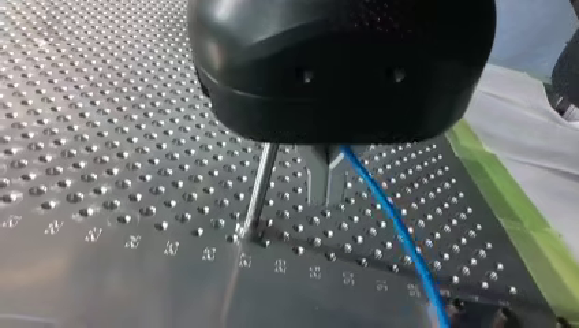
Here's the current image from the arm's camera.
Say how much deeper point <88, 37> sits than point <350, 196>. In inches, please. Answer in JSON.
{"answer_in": 4.6}
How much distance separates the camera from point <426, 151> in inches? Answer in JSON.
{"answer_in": 15.7}
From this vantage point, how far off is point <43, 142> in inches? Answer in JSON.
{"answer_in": 10.5}
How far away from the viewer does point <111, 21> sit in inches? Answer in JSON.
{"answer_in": 18.6}
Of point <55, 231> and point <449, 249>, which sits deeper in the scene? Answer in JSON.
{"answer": "point <449, 249>"}
